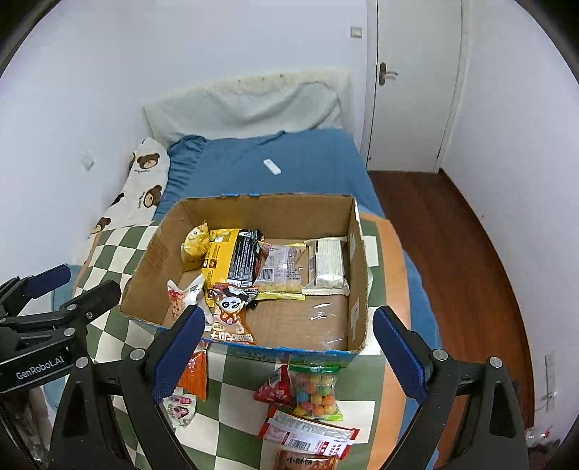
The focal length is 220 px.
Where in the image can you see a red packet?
(275, 389)

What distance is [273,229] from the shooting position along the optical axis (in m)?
0.419

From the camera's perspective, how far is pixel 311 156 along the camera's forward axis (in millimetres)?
1226

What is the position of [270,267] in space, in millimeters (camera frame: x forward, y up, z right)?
(353, -37, -24)

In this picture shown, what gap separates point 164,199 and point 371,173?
1646 mm

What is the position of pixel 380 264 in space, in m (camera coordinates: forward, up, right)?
(0.365, -0.035, 0.165)

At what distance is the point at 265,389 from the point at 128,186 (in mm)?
1328

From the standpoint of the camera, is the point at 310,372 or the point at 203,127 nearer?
the point at 310,372

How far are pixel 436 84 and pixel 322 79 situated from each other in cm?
94.3

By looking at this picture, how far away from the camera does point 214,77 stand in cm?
115.6

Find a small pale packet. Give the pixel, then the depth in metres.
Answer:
(179,410), 0.260 metres

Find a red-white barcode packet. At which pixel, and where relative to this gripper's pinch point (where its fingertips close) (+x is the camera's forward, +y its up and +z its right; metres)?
(308, 434), offset (0.099, -0.232, 0.030)

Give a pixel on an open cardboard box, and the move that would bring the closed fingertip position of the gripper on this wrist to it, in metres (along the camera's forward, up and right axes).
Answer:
[358, 260], offset (0.172, 0.013, 0.101)

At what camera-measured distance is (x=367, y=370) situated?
270mm

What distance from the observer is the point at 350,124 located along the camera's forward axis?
143.8 cm

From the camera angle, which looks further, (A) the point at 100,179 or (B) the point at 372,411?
(A) the point at 100,179

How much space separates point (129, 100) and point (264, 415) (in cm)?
183.5

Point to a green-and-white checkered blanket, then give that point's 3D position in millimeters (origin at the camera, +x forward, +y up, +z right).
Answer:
(239,398), at (273, -232, -70)

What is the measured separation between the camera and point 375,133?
1.541 m

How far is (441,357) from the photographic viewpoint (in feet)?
0.206

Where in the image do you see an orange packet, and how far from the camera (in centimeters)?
(195,376), 28.8 centimeters

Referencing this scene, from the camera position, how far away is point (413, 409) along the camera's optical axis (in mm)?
235
